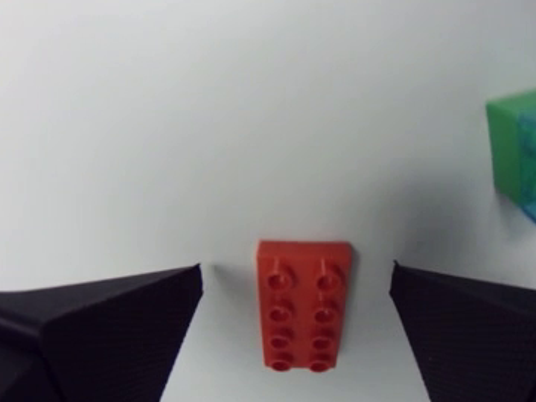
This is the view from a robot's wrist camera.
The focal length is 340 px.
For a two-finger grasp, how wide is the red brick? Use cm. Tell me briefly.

Probably around 3.1 centimetres.

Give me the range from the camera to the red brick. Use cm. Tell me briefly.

Depth: 11.3 centimetres.

